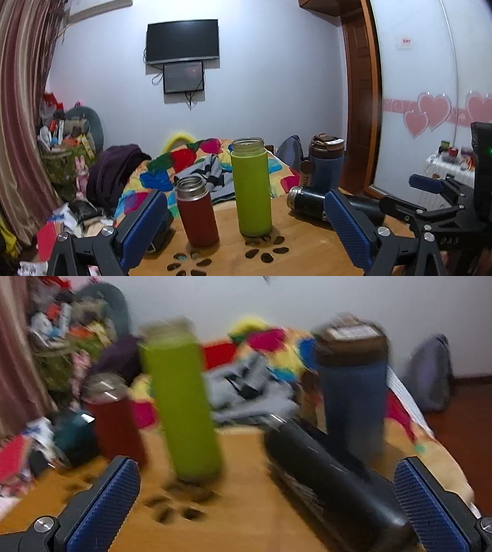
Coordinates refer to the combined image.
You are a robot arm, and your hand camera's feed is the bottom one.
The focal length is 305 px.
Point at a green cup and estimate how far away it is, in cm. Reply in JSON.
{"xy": [183, 401], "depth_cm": 30.3}
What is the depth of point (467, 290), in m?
1.676
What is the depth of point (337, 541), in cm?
22.3
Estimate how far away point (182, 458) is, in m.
0.321
